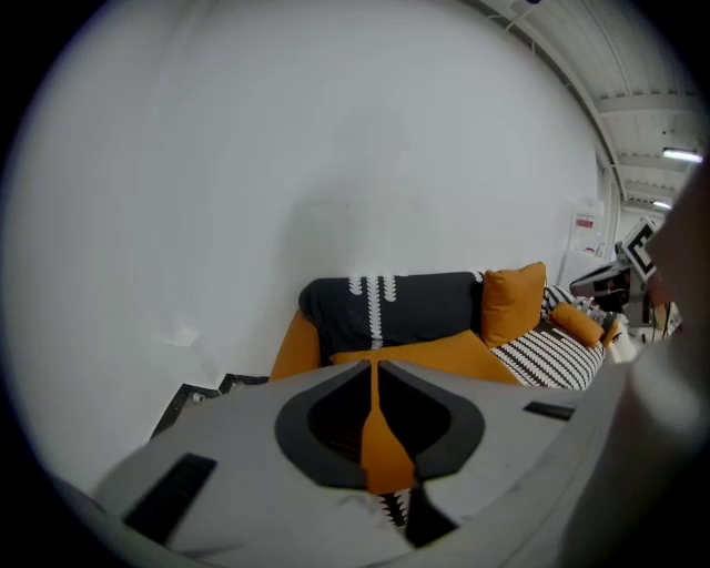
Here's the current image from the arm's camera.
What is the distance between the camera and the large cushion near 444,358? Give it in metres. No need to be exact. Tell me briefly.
The large cushion near 444,358 lies at roughly 0.42 meters from the camera.
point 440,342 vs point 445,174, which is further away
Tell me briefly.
From the camera's viewpoint, the farther of point 440,342 and point 445,174 is point 445,174.
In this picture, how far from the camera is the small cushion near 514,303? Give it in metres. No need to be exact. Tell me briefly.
In camera coordinates, the small cushion near 514,303 has a depth of 0.54 meters.
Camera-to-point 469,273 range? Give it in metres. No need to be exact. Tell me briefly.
Point 469,273 has a depth from the camera of 0.72 meters.
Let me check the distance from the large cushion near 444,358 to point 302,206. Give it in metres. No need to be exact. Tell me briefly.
Between the large cushion near 444,358 and point 302,206, the distance is 0.66 meters.
